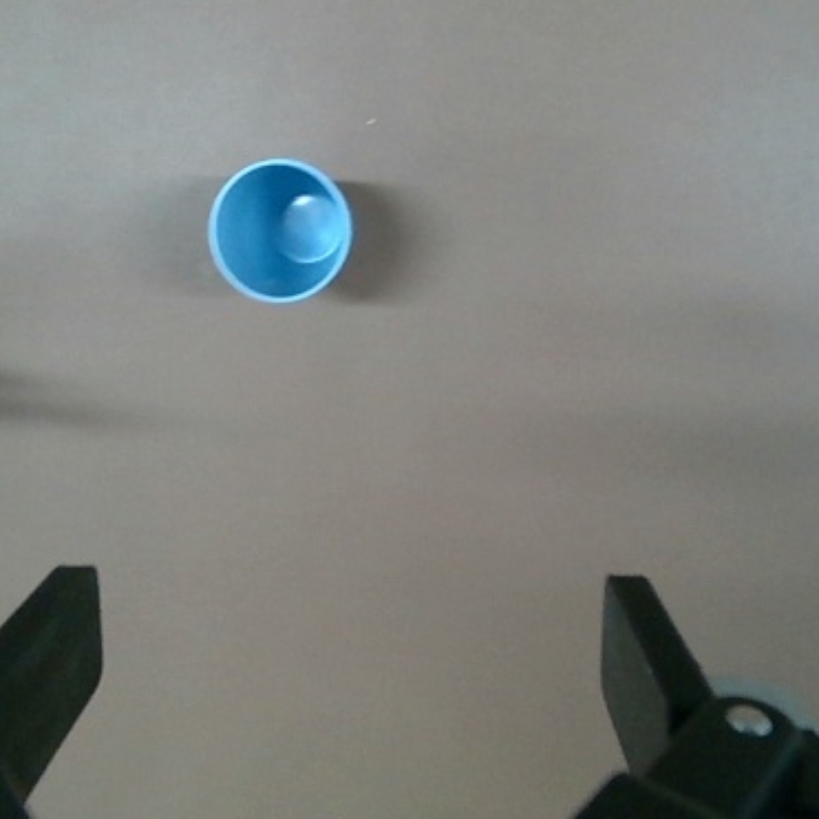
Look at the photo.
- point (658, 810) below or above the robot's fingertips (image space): below
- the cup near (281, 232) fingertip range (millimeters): 431
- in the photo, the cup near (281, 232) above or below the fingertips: above
